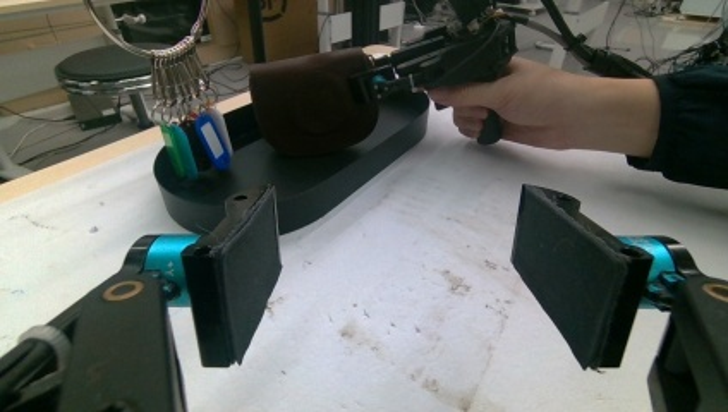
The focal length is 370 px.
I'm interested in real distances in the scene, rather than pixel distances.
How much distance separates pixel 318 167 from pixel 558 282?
27.4 cm

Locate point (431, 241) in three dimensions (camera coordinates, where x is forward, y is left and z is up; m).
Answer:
(0.268, -0.048, -0.025)

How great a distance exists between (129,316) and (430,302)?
0.186 metres

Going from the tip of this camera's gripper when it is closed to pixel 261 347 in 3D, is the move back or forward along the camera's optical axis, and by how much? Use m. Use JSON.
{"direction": "forward", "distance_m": 0.085}

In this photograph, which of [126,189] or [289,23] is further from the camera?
[289,23]

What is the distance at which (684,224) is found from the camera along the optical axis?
28.7cm

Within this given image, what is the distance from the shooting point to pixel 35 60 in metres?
1.354

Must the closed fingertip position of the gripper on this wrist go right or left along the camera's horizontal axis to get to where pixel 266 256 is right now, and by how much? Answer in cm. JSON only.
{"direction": "left", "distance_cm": 3.5}

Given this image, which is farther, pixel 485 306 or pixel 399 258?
pixel 399 258

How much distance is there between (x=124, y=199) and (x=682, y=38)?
427.7 cm

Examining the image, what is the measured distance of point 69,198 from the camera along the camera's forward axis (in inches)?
11.91

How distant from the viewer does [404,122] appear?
1.366 feet

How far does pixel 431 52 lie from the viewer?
0.339 m

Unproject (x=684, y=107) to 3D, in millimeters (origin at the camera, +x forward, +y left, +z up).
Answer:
(288, -249, 77)

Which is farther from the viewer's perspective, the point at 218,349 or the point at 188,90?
the point at 188,90

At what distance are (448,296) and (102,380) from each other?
0.663 feet

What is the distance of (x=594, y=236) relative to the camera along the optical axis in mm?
77

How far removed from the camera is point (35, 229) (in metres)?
0.272

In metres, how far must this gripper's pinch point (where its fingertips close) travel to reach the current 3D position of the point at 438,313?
0.123

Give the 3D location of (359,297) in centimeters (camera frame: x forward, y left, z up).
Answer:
(22.6, 0.3, -5.6)

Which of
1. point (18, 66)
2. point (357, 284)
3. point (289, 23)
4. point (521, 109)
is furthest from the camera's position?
point (289, 23)

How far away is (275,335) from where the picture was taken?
205 millimetres

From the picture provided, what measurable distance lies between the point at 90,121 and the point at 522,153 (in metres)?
2.087

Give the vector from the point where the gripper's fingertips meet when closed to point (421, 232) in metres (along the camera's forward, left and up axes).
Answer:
(0.161, -0.032, -0.012)

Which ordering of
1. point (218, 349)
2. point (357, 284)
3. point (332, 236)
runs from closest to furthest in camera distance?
point (218, 349) → point (357, 284) → point (332, 236)

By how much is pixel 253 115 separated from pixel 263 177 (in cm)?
8.9

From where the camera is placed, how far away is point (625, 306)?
2.81 inches
